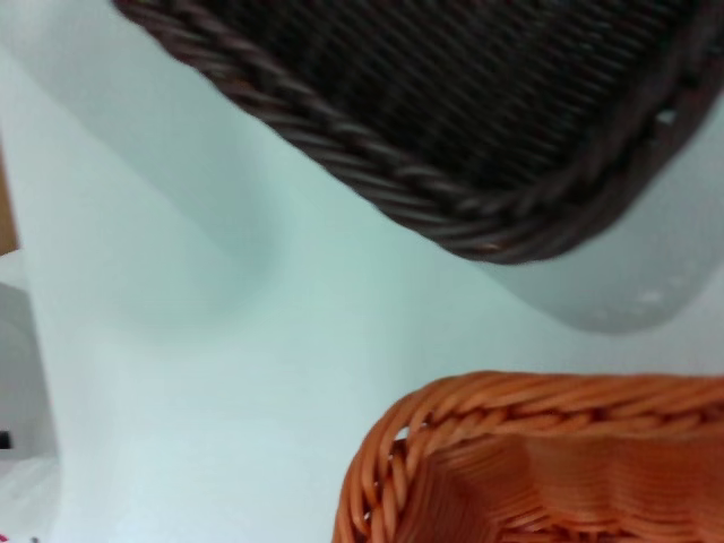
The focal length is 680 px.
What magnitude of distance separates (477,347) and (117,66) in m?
0.260

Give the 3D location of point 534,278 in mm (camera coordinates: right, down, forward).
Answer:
(68, 2, 283)

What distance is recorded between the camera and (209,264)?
36.3cm

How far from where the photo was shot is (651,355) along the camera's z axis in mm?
264

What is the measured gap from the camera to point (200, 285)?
0.367 meters

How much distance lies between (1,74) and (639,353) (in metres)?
0.413

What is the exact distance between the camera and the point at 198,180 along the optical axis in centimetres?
36.5

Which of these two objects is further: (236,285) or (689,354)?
(236,285)

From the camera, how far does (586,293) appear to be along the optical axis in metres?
0.274

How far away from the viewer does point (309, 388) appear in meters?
0.335

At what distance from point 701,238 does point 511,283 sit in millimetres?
73

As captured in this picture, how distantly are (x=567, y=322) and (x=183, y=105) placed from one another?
0.751ft

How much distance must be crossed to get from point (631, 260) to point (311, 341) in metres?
0.151

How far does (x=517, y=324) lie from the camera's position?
286mm

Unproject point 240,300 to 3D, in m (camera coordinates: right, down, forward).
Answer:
(-0.067, 0.014, 0.354)

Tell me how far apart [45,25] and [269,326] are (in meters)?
0.241

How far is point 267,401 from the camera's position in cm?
34.7

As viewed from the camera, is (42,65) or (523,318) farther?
(42,65)

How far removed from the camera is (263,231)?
1.134ft

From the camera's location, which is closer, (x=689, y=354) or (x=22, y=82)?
(x=689, y=354)

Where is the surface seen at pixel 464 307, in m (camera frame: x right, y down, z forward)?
(0.041, 0.015, 0.296)
